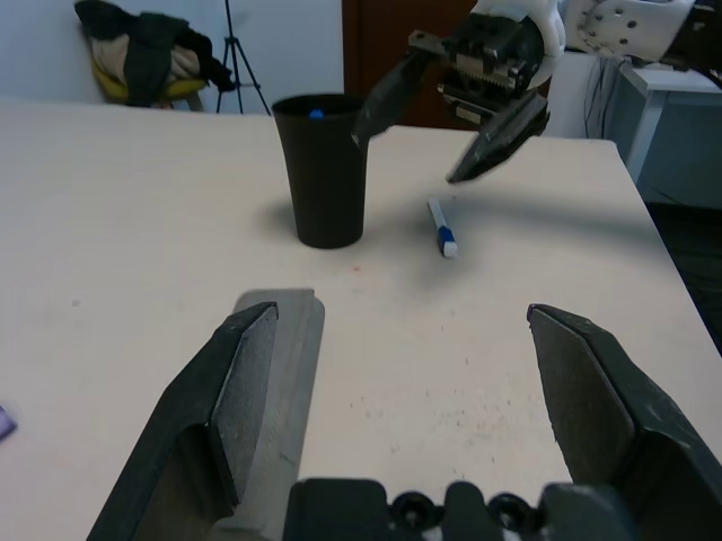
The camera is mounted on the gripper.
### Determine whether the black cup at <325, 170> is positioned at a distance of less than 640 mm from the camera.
Yes.

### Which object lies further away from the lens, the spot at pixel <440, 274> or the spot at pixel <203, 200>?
spot at pixel <203, 200>

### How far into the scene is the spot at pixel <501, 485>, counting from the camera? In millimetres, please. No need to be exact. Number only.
203

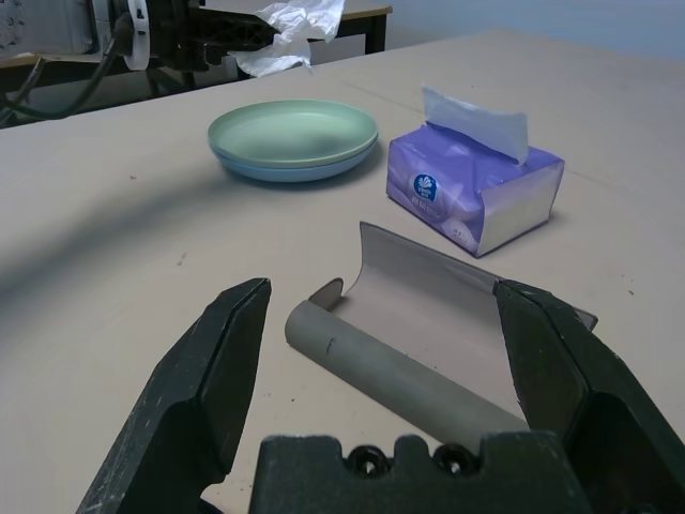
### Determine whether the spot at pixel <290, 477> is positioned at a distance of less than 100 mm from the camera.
Yes.

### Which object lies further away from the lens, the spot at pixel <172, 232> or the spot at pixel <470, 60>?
spot at pixel <470, 60>

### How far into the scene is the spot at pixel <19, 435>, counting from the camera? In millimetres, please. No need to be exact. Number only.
214

